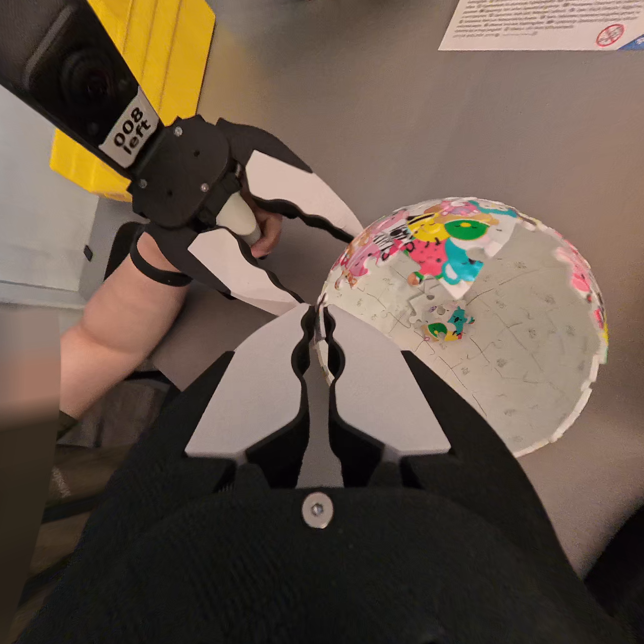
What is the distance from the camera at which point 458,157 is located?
21.1 cm

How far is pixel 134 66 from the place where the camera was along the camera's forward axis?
1.067ft

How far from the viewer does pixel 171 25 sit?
0.346 meters

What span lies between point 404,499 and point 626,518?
0.198 metres

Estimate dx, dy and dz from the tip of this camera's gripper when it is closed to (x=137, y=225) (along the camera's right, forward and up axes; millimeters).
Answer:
(-313, 314, 156)

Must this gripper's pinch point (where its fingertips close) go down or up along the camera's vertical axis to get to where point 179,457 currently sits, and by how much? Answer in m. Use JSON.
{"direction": "down", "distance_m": 0.038}

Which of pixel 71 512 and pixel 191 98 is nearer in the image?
pixel 71 512

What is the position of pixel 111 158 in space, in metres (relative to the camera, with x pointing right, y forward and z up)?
(-0.119, 0.153, 0.093)

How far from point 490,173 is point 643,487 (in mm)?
213

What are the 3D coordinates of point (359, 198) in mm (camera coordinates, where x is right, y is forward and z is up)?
(35, 254, 116)

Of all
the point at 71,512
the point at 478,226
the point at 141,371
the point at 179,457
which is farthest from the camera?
the point at 141,371

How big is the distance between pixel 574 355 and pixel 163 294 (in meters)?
0.375

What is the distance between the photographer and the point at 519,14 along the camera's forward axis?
0.195 meters

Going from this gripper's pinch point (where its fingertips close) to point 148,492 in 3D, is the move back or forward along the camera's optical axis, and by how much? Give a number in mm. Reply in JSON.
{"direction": "back", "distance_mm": 89}

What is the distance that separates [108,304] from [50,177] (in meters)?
2.658

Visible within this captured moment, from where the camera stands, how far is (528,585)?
4.1cm

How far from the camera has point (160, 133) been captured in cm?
17.2

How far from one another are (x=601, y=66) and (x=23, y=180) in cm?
301.1

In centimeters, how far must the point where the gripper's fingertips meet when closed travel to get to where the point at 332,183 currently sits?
18.2

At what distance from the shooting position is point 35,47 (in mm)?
94

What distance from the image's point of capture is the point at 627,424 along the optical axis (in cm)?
15.3

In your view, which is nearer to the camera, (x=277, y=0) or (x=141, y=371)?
(x=277, y=0)

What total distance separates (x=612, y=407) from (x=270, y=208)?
238 mm

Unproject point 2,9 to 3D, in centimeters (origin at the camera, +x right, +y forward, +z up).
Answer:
(-10.5, 8.9, 10.3)

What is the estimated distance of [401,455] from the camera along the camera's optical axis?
64 millimetres

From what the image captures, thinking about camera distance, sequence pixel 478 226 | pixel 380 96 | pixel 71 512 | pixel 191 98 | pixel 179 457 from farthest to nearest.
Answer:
1. pixel 191 98
2. pixel 71 512
3. pixel 380 96
4. pixel 478 226
5. pixel 179 457

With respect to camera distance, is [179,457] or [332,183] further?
[332,183]
